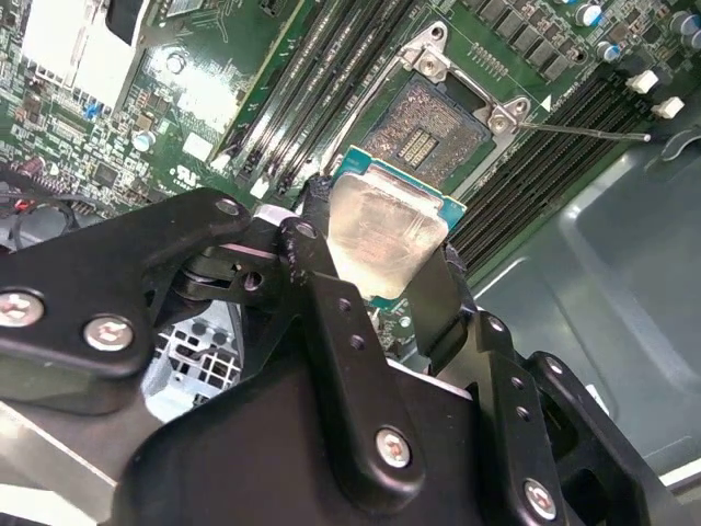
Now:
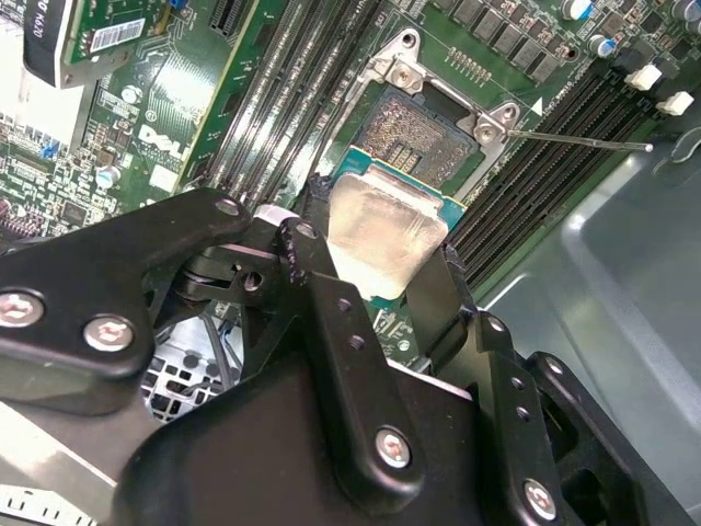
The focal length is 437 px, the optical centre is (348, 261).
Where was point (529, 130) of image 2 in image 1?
[538, 123]
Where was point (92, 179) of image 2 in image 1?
[128, 142]
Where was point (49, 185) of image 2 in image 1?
[85, 146]
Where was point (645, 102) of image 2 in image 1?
[642, 104]
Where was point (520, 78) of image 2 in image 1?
[533, 75]
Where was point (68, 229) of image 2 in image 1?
[97, 190]
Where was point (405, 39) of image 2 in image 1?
[434, 32]
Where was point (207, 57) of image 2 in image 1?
[252, 34]
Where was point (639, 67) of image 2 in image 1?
[639, 72]
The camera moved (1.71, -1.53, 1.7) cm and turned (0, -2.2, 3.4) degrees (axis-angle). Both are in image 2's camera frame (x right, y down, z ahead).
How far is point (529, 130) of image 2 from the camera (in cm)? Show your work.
Same point in image 1: (538, 123)
Lens distortion: small
With the camera's turn undone = (538, 123) rotated by (0, 2.2, -3.4) degrees = (550, 109)
Disparity in x = 550 - 529 = 21 px
Pixels from centre = 550 - 348 = 202 px
Depth = (focal length × move right - pixels from centre × move ahead) / disparity = (437 × 1.71 - 202 × 1.7) / 21 = (747.27 - 343.4) / 21 = 403.87 / 21 = 19.2 cm
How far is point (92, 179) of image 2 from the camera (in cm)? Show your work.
Same point in image 1: (128, 142)
Lens distortion: small
With the camera's turn undone = (128, 142) rotated by (0, 2.2, -3.4) degrees = (142, 157)
Disparity in x = 142 - 92 = 50 px
Pixels from centre = 142 - 348 = -206 px
Depth = (focal length × move right - pixels from centre × move ahead) / disparity = (437 × 1.71 - (-206) × 1.7) / 50 = (747.27 - (-350.2)) / 50 = 1097.47 / 50 = 21.9 cm
